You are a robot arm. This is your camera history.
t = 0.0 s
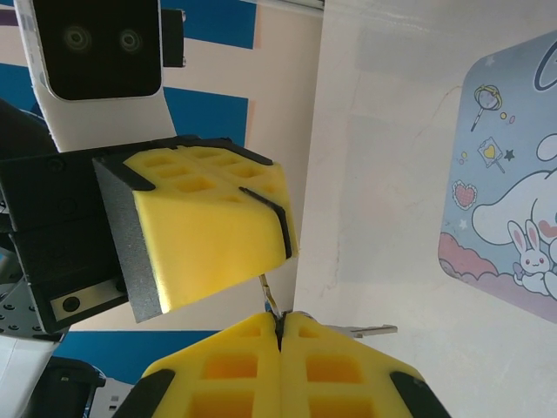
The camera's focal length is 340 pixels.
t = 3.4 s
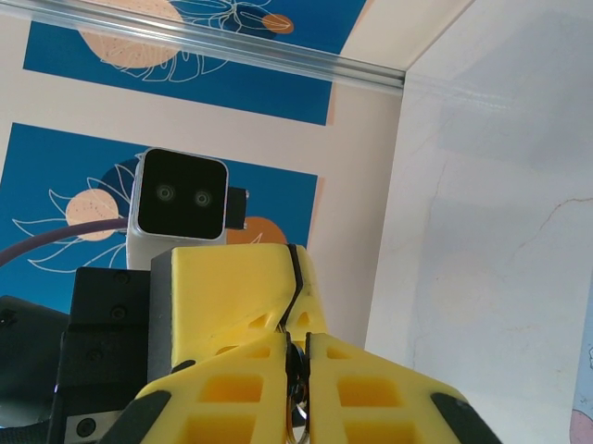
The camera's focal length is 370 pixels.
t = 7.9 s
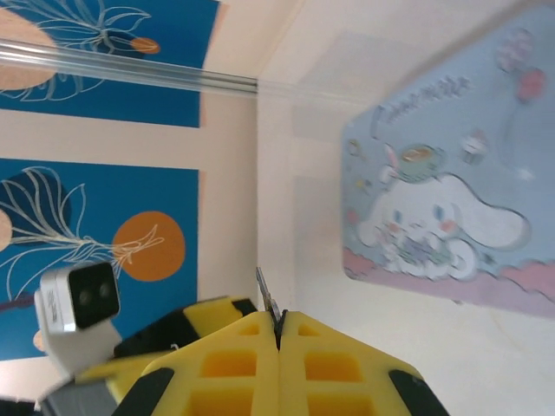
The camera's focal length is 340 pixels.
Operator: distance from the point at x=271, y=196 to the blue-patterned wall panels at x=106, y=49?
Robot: Around 0.505 meters, point to point.
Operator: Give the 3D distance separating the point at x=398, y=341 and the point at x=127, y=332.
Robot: Estimated: 0.634 meters.
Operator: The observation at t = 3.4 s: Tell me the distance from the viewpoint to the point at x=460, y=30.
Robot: Looks like 0.519 meters.
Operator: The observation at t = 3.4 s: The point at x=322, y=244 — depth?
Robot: I'd estimate 0.764 meters.
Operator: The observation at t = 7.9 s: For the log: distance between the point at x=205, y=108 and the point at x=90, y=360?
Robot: Roughly 0.746 meters.
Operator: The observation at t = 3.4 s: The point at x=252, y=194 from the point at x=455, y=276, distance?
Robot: About 0.445 meters.
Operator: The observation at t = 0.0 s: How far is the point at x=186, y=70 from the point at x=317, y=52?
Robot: Just about 0.301 meters.
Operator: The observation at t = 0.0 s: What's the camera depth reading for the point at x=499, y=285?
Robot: It's 0.172 meters away.
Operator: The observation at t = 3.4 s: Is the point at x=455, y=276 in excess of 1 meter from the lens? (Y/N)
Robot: N
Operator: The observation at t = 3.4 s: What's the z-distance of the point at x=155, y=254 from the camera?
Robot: The camera is 0.168 meters from the point at x=155, y=254.
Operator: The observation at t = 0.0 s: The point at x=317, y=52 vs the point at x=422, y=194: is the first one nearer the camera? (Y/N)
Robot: N
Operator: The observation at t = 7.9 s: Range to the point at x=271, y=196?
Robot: The depth is 0.706 meters.
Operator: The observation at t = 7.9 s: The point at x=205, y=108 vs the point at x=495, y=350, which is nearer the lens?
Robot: That would be the point at x=495, y=350.
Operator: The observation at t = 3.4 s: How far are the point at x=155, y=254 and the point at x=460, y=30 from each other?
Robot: Estimated: 0.546 meters.
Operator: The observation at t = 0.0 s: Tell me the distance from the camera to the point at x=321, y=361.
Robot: Looks like 0.071 meters.
